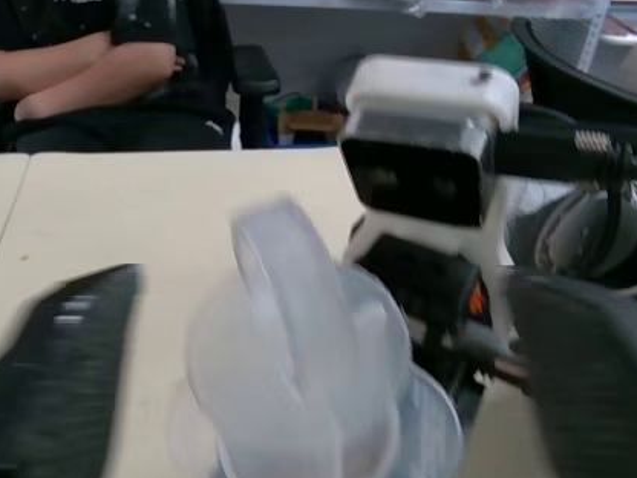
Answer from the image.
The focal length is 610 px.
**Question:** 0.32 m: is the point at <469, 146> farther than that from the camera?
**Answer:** No

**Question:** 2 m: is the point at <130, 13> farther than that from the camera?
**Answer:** No

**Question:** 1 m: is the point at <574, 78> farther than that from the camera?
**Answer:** No

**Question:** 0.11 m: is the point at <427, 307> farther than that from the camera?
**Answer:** Yes

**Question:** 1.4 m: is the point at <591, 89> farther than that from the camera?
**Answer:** No

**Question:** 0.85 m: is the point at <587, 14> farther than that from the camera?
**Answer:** Yes

